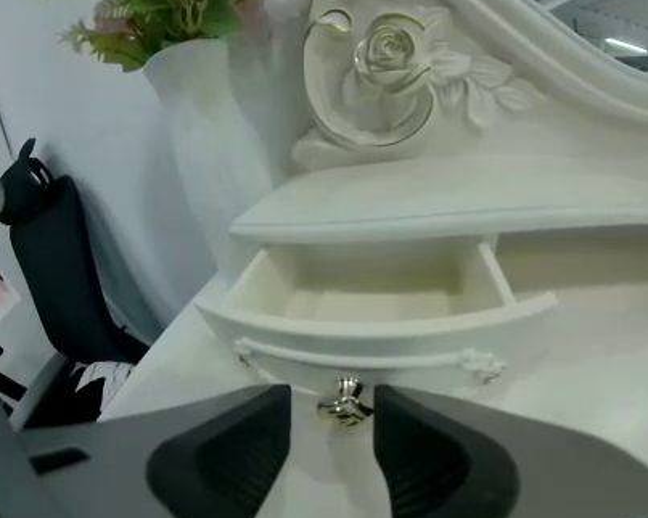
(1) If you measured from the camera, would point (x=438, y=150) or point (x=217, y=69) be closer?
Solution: Point (x=217, y=69)
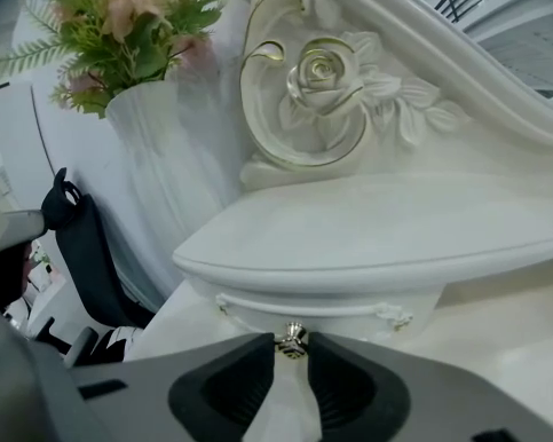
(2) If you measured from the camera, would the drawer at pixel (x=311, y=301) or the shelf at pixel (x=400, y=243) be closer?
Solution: The shelf
